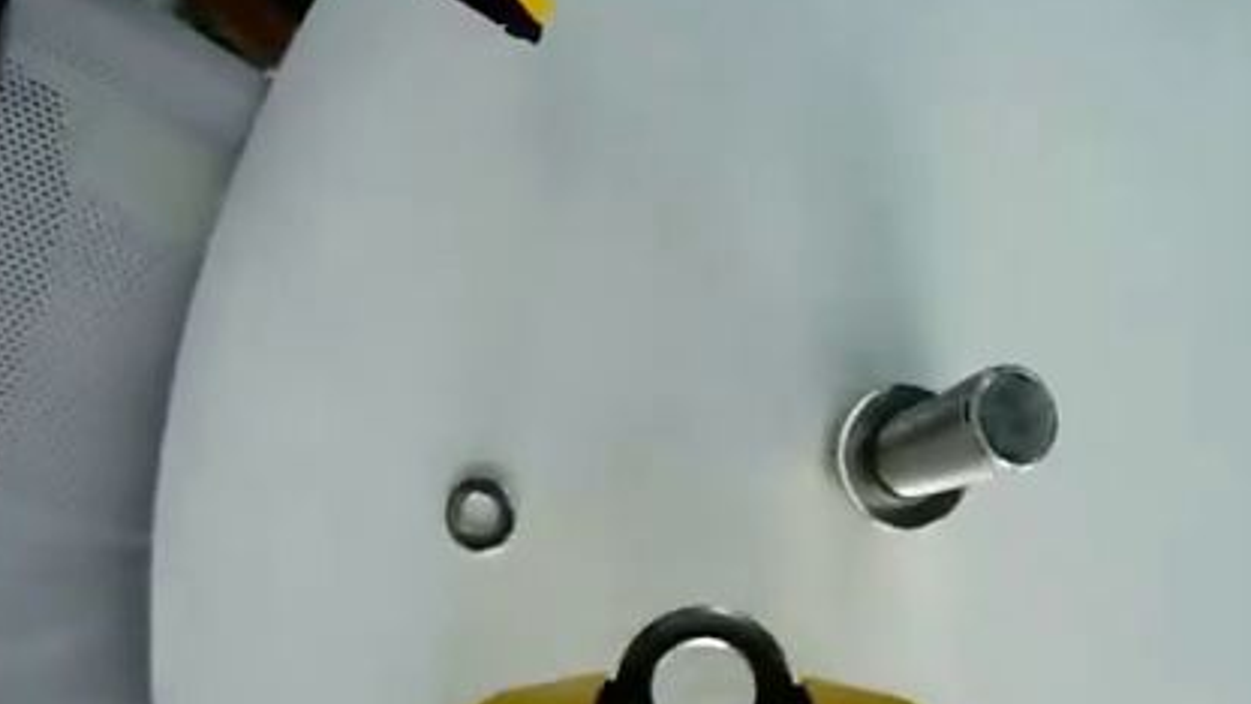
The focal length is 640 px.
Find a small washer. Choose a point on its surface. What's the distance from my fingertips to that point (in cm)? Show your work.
Where the fingertips would meet: pixel (696, 698), depth ~ 12.5 cm
Small washer: pixel (479, 512), depth ~ 15.0 cm
Forward = object depth - fingertip depth = 15.0 - 12.5 = 2.5 cm
Right of the fingertips ~ -5.2 cm
Down from the fingertips ~ -3.6 cm
Total distance = sqrt(forward**2 + right**2 + down**2) = sqrt(2.5**2 + (-5.2)**2 + (-3.6)**2) = 6.8 cm
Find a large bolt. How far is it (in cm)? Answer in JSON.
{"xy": [939, 440], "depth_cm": 10.1}
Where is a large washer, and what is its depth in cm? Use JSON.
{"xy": [705, 687], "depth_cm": 14.2}
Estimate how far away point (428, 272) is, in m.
0.16
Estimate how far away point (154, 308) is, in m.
0.17
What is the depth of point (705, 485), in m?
0.15
